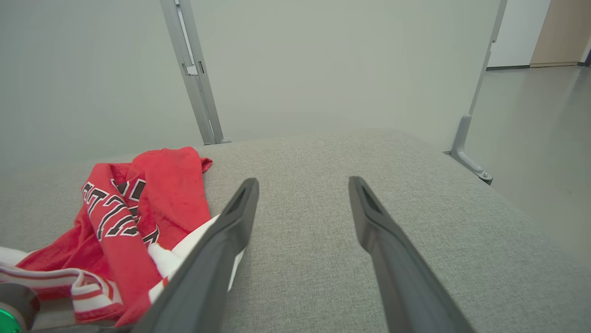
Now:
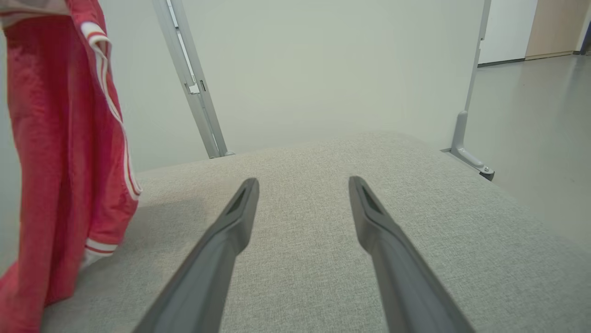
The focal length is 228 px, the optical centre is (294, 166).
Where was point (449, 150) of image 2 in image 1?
[449, 152]
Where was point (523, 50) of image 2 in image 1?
[529, 56]
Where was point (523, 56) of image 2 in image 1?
[528, 63]
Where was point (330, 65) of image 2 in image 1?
[336, 56]
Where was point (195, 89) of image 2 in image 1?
[194, 71]
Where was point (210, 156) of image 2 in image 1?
[205, 142]
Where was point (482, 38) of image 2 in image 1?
[494, 40]
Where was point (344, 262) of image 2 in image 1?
[342, 269]
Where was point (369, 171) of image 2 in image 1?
[371, 171]
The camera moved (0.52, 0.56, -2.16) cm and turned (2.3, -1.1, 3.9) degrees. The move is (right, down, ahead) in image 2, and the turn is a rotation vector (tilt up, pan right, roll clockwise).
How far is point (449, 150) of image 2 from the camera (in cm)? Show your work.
Same point in image 1: (449, 152)
Lens distortion: small
With the camera's turn undone = (449, 152) rotated by (-2.3, 1.1, -3.9) degrees = (454, 150)
Disparity in x = 454 - 449 = 5 px, too small to triangulate
Depth by eye ≈ 98.8 cm
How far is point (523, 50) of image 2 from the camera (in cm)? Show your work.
Same point in image 1: (529, 56)
Lens distortion: too large to triangulate
Depth by eye ≈ 288.6 cm
